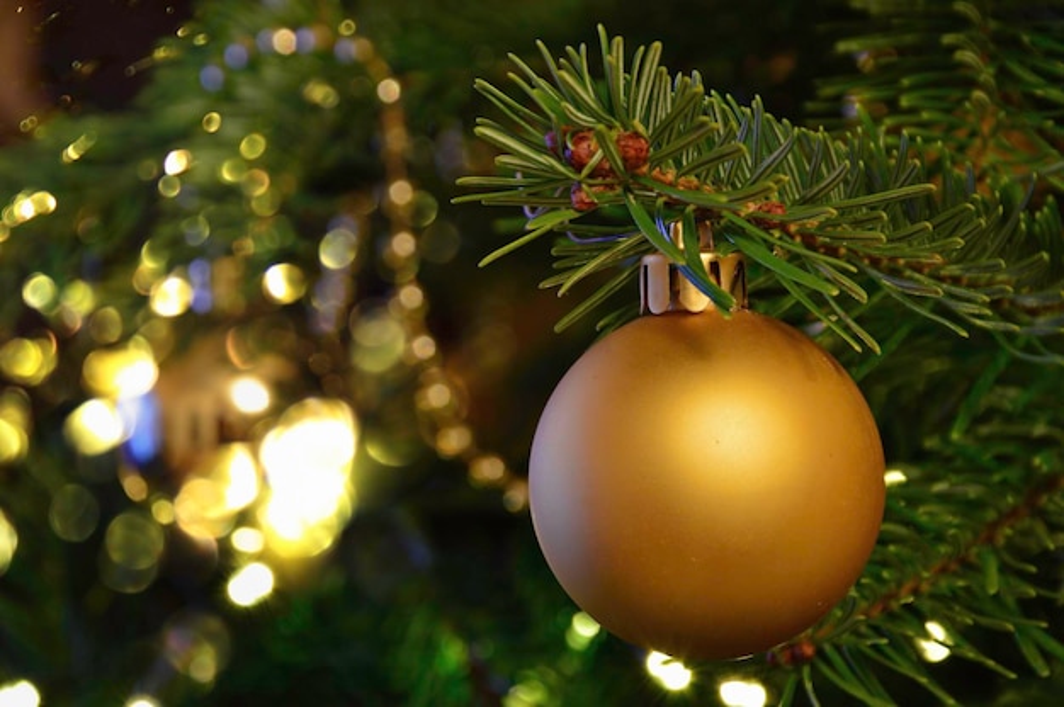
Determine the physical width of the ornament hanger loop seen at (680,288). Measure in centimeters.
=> approx. 1.9 centimeters
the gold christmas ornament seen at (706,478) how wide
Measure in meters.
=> approx. 0.058 meters
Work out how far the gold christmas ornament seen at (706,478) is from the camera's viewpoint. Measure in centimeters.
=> approx. 26.9 centimeters
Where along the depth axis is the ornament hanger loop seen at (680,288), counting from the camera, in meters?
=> approx. 0.286 meters
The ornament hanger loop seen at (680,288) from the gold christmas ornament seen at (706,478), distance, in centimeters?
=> approx. 3.5 centimeters
